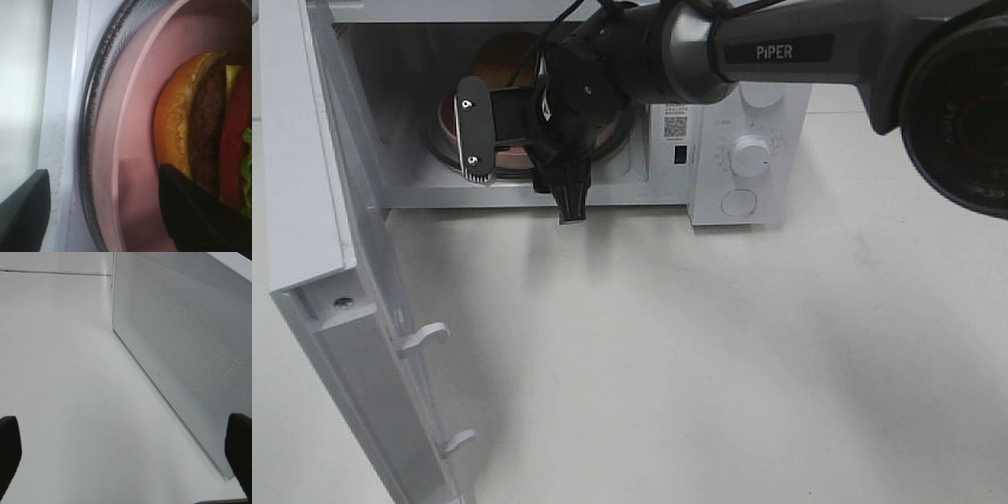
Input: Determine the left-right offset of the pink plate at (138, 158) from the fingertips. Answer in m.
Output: 0.024 m to the right
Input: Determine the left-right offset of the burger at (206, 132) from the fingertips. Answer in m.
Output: 0.056 m to the right
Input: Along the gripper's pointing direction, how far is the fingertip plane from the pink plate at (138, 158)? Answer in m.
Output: around 0.045 m
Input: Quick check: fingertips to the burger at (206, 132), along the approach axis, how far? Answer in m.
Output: around 0.025 m
